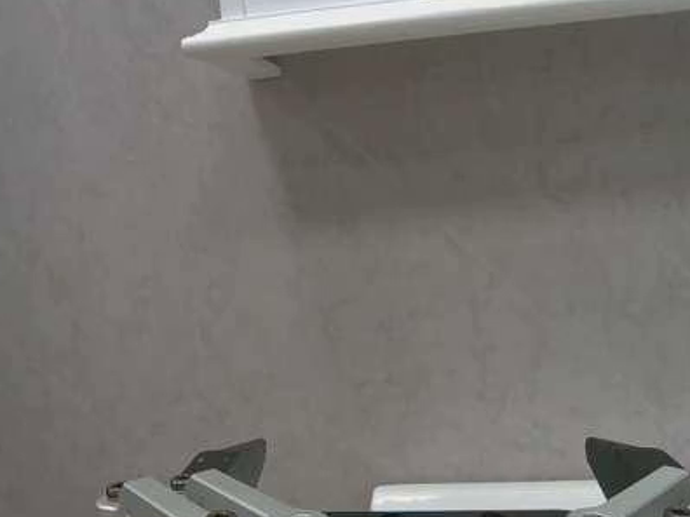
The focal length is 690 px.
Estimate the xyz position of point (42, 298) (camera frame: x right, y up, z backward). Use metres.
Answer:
(-0.282, -0.038, -0.655)

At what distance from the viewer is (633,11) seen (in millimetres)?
427

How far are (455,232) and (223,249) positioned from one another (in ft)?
0.67

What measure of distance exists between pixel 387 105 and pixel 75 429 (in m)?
0.42

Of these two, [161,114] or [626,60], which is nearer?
[626,60]

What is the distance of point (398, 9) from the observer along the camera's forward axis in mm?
454

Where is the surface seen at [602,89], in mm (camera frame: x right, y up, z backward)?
(202, 133, -531)

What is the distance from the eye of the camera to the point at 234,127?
59.7 centimetres

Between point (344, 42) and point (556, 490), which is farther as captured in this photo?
point (556, 490)

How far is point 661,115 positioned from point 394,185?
218 mm

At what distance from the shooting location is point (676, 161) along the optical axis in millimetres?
527

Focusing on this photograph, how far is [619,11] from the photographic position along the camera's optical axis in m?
0.43

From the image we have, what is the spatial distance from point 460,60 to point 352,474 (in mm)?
373

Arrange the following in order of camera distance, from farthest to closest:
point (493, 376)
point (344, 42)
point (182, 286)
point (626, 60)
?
point (182, 286) > point (493, 376) > point (626, 60) > point (344, 42)

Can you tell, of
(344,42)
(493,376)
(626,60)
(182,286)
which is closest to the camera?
(344,42)

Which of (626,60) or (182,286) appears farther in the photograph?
(182,286)

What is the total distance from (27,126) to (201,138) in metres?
0.17

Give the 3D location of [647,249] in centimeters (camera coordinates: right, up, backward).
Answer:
(24.6, 0.7, -54.0)

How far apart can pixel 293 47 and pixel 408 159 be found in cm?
14.1

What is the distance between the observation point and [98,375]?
65.4 cm

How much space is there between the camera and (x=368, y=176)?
57.8 cm

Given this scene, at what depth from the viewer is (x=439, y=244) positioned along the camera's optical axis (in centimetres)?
57.4

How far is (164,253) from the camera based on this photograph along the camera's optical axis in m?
0.62
